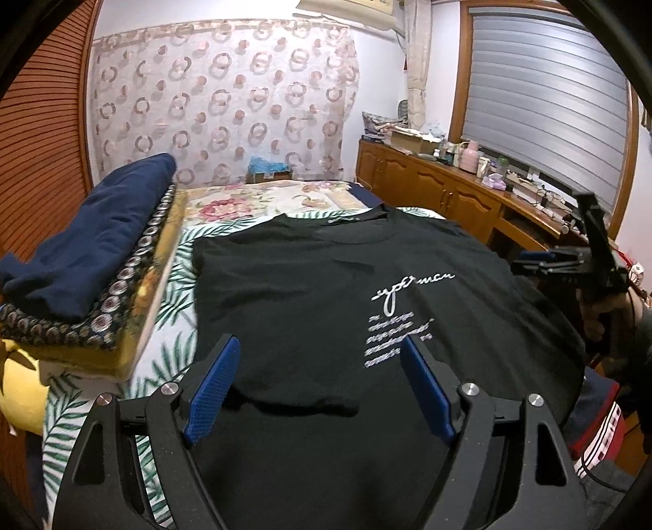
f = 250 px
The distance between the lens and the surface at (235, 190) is 129.1 centimeters.
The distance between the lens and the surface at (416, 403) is 17.3 centimeters.
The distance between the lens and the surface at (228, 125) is 163.7 centimeters.
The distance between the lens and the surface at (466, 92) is 136.3 centimeters.
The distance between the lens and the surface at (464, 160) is 146.3 centimeters.
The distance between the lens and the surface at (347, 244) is 36.2 centimeters.
